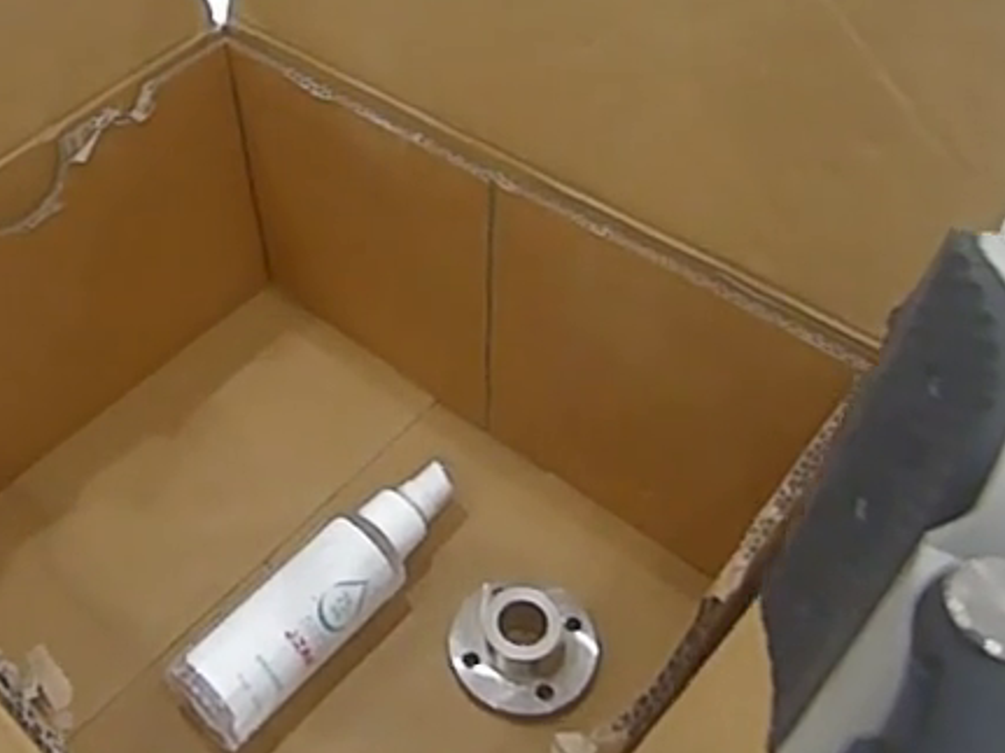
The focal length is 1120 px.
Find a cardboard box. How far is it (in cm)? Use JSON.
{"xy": [565, 150], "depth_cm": 39.0}
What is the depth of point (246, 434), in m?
0.522
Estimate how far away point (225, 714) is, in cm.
39.8
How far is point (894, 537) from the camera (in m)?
0.088
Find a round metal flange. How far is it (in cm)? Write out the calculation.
Location: (523, 646)
Endpoints: (451, 650), (600, 650)
Span in the image = 600 - 451 = 149 px
Real span ≈ 5.7 cm
Depth = focal length * real span / span in the image = 1120 * 5.7 / 149 = 42.8 cm
